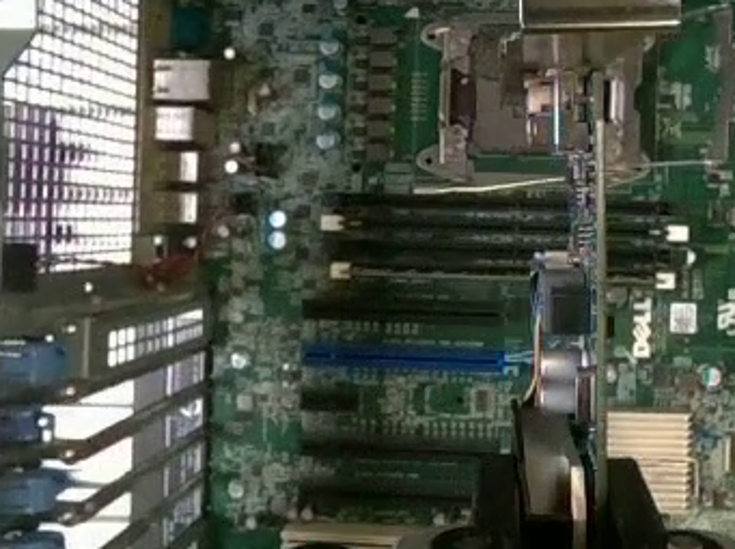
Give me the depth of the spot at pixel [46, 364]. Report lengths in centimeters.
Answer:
28.2 centimetres.
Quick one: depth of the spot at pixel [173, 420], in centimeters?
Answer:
36.6 centimetres.
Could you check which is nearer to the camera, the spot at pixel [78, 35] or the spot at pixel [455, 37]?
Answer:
The spot at pixel [78, 35].
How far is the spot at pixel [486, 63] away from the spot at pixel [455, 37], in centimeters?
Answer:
1.7 centimetres.
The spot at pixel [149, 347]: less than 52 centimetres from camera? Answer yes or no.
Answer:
Yes.
